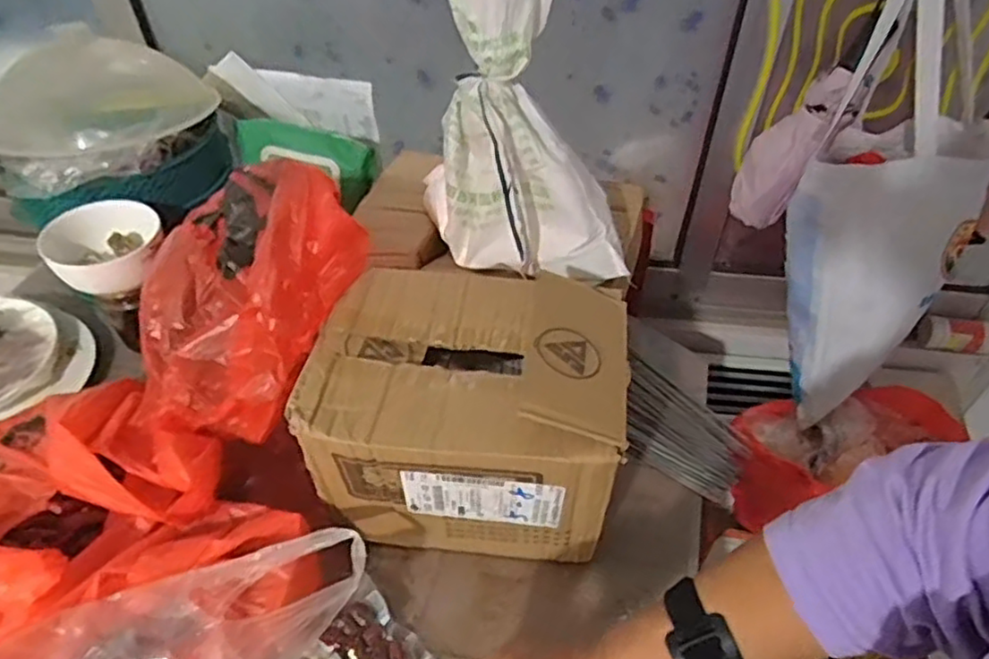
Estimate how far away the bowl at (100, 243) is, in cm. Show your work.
Edges: (36, 241), (161, 241)
True size: about 13.0 cm
Apparent size = 161 - 36 = 125 px
Focal length: about 670 px
Depth = focal length * true size / apparent size = 670 * 13.0 / 125 = 69.7 cm
